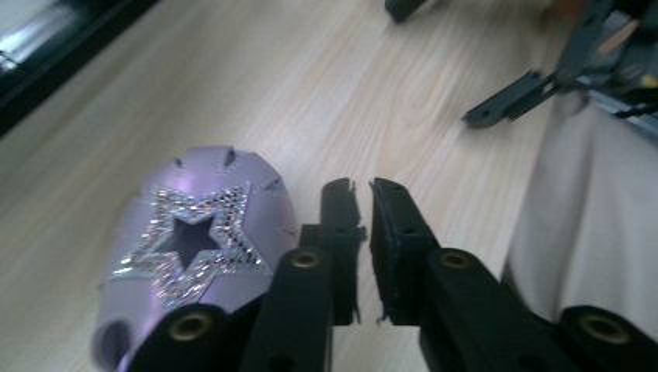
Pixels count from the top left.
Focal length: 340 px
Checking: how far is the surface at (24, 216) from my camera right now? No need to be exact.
15 centimetres
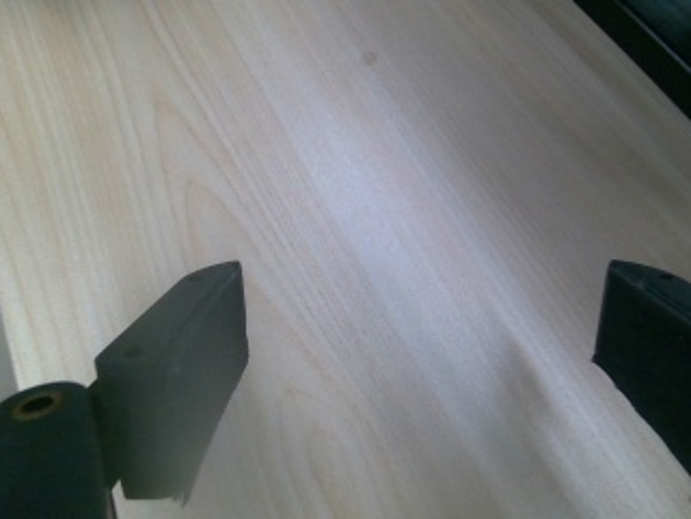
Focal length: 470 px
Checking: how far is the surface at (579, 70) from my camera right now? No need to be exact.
17 centimetres
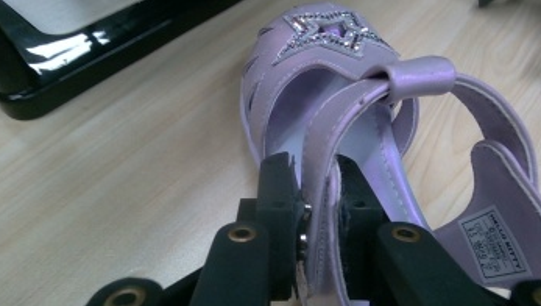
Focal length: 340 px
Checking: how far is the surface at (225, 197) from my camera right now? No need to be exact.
15 centimetres
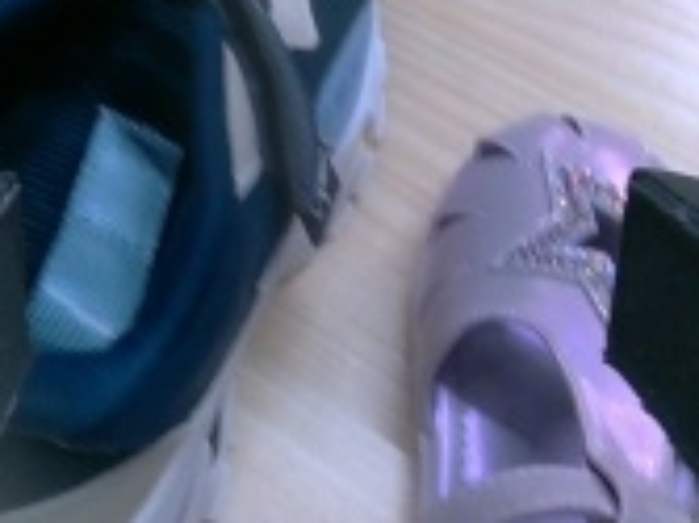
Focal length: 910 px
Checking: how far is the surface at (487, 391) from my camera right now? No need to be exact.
19 centimetres
